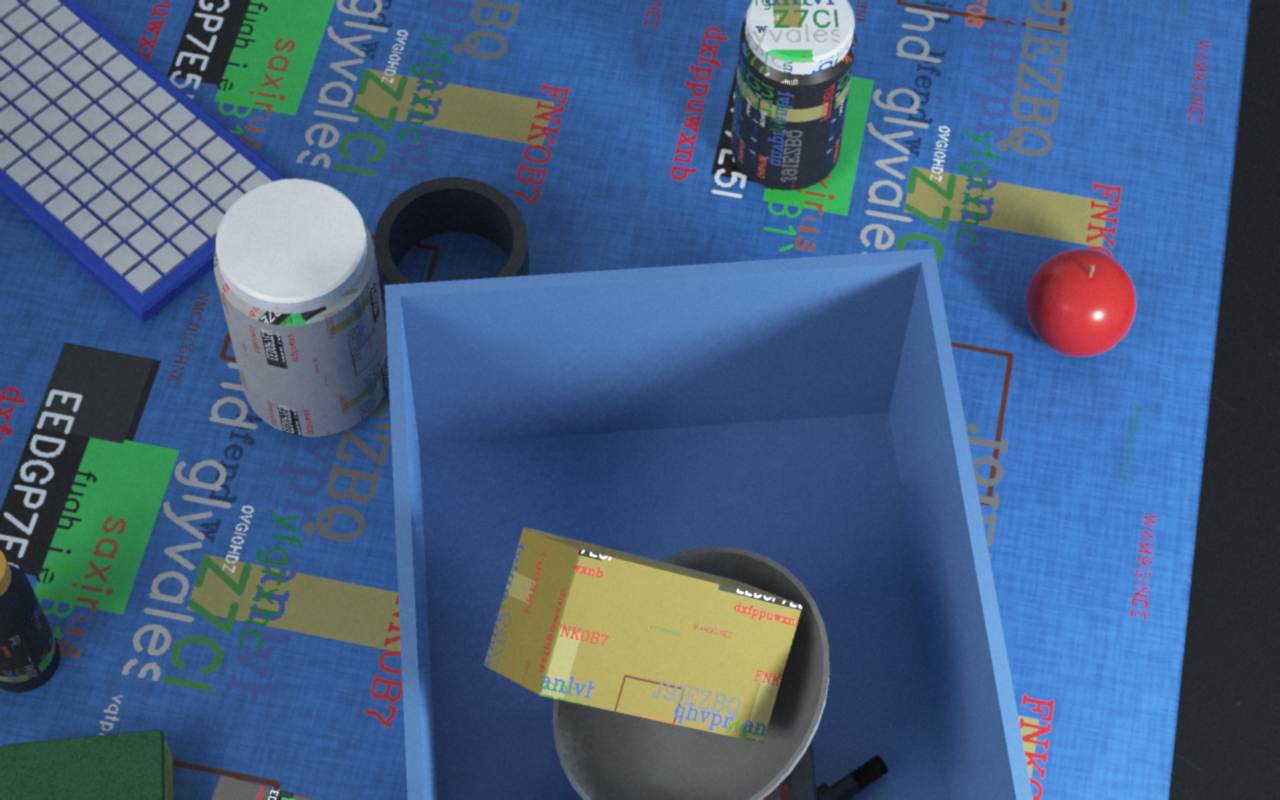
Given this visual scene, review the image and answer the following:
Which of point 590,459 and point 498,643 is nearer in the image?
point 498,643

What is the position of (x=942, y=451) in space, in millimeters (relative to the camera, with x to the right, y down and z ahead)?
(162, 28, 1291)

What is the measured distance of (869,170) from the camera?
1.551 meters

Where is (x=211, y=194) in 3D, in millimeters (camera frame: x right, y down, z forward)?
(-269, -129, 1512)

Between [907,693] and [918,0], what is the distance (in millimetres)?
505

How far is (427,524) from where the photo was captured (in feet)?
4.644

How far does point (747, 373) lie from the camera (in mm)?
1402

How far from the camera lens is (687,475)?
143.5 centimetres

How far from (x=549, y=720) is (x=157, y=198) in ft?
1.396

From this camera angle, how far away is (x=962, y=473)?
4.099 feet

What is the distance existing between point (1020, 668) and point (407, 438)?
1.260 ft

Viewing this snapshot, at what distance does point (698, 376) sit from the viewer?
1400 mm

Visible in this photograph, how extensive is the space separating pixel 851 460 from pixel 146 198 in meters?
0.470

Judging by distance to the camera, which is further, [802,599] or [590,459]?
[590,459]

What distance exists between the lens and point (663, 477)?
1.434 metres

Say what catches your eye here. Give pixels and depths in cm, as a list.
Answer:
- jar (303, 306): 132.1 cm

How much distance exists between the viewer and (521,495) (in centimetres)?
142.6

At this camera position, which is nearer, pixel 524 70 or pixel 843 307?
pixel 843 307
